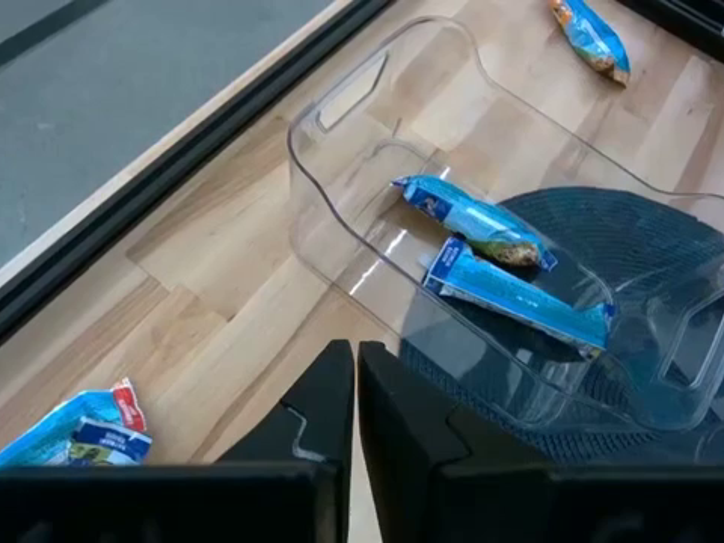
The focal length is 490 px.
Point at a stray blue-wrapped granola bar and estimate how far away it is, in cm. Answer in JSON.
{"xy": [503, 239], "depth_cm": 34.9}
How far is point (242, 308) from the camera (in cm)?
33.1
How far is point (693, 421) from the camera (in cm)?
23.5
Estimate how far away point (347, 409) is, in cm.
7.3
